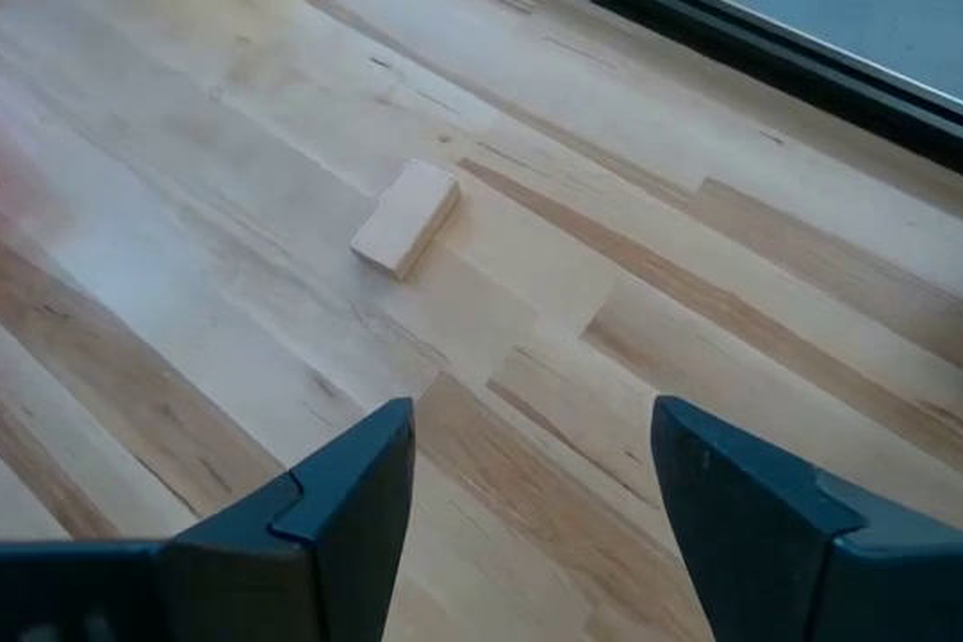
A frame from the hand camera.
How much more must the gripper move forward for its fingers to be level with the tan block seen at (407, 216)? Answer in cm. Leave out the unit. 20.4
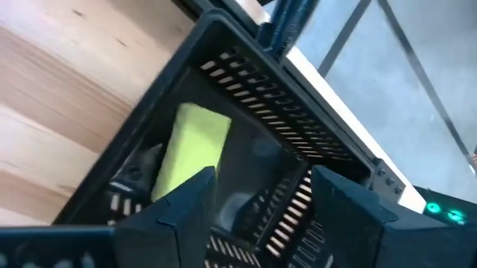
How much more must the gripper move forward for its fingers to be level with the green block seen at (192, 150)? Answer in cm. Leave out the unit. 3.4
